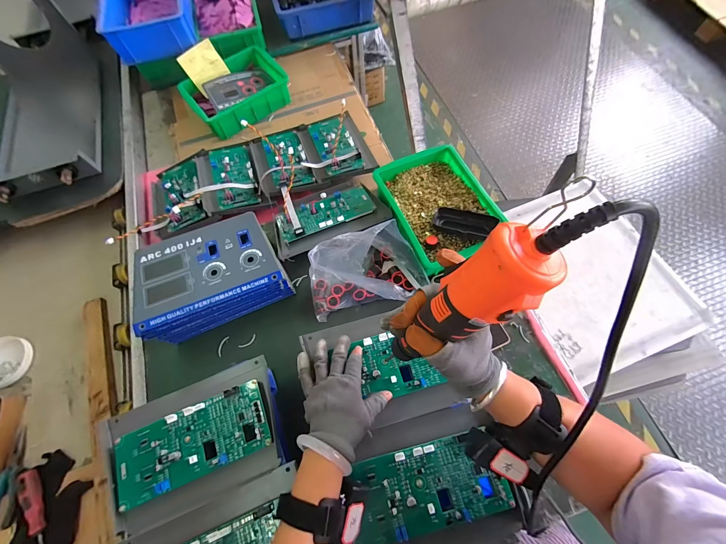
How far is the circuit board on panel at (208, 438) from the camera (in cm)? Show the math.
Endpoints: (110, 499), (279, 427)
Real size ≈ 24.5 cm
Size in the image = √((279 − 110)² + (499 − 427)²) = 184 px
Focal length ≈ 310 px
Depth = focal length × real size ÷ size in the image = 310 × 24.5 ÷ 184 = 41.3 cm
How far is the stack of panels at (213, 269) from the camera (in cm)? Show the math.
Endpoints: (131, 327), (281, 264)
Real size ≈ 28.6 cm
Size in the image = √((281 − 131)² + (327 − 264)²) = 163 px
Depth = focal length × real size ÷ size in the image = 310 × 28.6 ÷ 163 = 54.4 cm
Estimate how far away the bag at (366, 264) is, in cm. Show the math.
Endpoints: (312, 297), (421, 266)
Real size ≈ 20.5 cm
Size in the image = √((421 − 312)² + (297 − 266)²) = 113 px
Depth = focal length × real size ÷ size in the image = 310 × 20.5 ÷ 113 = 56.2 cm
